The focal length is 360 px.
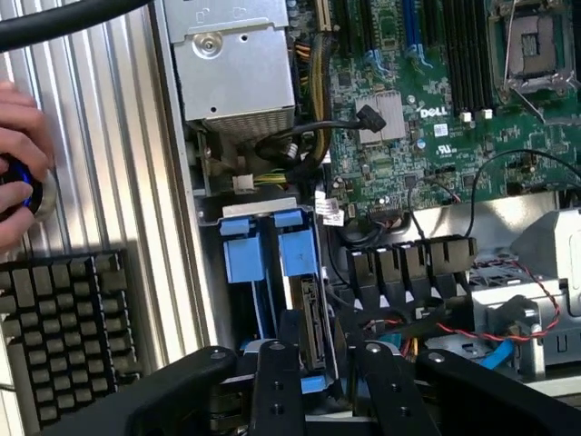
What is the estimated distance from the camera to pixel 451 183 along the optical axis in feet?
1.17

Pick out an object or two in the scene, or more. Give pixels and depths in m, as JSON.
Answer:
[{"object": "disk", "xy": [311, 327], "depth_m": 0.227}]

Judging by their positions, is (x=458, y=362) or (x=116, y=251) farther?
(x=116, y=251)

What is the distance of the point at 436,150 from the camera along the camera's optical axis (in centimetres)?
35.2

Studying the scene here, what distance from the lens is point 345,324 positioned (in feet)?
0.44

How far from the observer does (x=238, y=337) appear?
0.858 feet

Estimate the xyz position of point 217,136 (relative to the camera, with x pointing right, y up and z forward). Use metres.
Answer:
(-0.048, 0.057, 0.237)

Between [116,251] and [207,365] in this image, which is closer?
[207,365]

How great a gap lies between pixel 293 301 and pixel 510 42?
0.33 m

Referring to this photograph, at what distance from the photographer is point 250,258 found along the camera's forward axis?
218 mm

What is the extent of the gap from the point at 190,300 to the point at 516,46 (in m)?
0.41

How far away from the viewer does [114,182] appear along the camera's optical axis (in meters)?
0.37

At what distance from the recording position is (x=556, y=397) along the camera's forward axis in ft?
0.71

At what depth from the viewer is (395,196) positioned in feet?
1.17

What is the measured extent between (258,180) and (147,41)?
0.21 meters

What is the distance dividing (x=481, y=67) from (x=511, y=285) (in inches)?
8.25

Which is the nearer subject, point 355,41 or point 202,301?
point 202,301

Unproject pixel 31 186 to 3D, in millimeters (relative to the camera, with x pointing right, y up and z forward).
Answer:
(-248, 34, 339)
